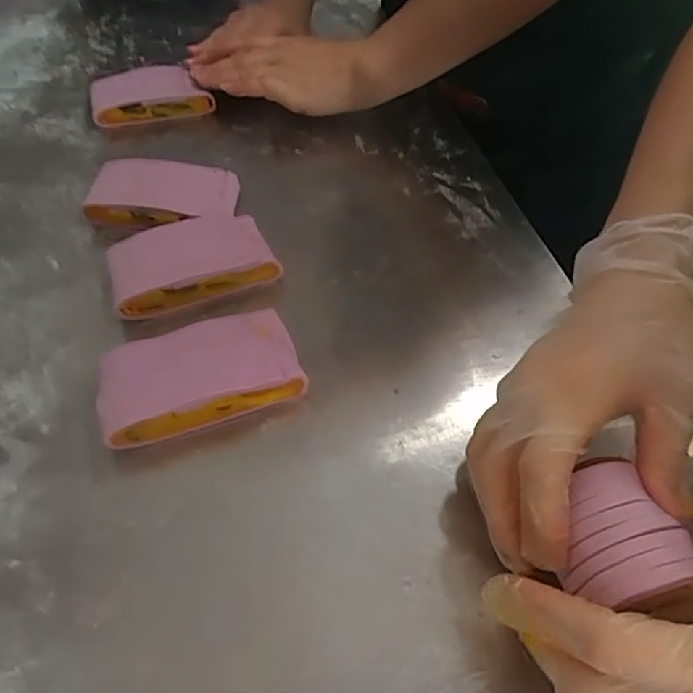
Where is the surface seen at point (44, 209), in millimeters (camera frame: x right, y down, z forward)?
(-228, -103, 434)

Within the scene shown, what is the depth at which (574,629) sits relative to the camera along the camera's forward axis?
0.206m

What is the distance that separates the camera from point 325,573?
279mm

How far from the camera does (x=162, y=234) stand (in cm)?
38.7

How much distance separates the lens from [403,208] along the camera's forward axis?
1.534 ft

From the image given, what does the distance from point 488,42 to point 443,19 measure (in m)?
0.044

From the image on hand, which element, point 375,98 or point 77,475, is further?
point 375,98

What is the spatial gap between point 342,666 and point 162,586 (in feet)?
0.294

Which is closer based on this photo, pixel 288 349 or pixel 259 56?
pixel 288 349

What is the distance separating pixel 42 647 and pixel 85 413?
0.395 feet

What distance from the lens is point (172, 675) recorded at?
9.58 inches

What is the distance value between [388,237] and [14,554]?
1.034 feet

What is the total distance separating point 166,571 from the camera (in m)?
0.272

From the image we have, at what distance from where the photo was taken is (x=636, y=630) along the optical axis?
194 millimetres

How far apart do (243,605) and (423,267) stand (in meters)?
0.258

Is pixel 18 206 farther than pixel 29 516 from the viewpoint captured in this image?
Yes

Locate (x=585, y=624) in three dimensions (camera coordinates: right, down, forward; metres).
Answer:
(0.085, 0.099, 0.204)

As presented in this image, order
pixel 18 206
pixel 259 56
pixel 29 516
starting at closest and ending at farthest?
pixel 29 516 < pixel 18 206 < pixel 259 56

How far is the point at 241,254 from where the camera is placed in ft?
1.271

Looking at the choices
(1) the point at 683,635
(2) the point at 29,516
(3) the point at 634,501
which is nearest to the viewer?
(1) the point at 683,635

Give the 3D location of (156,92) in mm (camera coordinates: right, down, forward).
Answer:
(-170, -227, 514)

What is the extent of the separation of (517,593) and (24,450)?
9.99 inches

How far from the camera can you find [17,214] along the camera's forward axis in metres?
0.426
